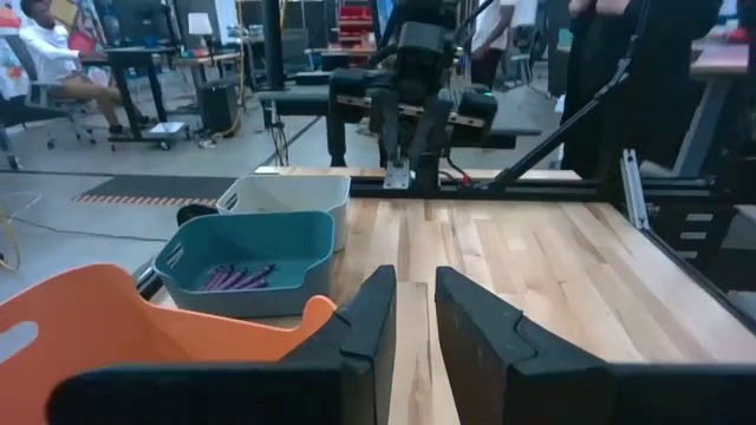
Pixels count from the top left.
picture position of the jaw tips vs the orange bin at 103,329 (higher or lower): higher
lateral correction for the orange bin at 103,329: left
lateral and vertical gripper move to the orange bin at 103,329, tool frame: left 27.6 cm, then down 17.0 cm
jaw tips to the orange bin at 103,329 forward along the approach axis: 20.5 cm
